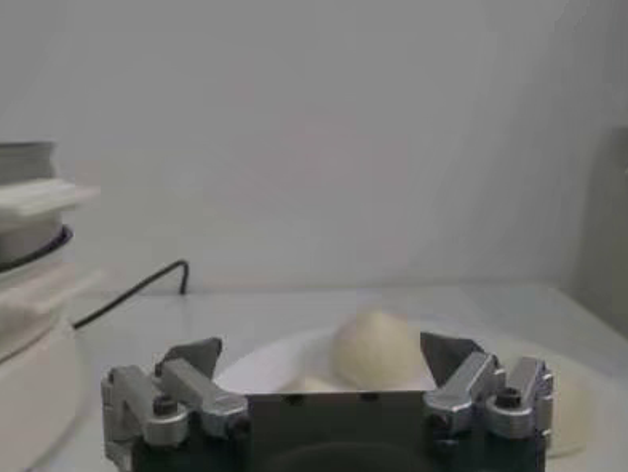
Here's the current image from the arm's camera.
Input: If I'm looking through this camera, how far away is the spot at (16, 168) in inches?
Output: About 13 in from the camera.
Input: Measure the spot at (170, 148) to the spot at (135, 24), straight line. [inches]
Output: 6 in or so.
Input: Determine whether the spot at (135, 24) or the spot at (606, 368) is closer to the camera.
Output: The nearer one is the spot at (606, 368).
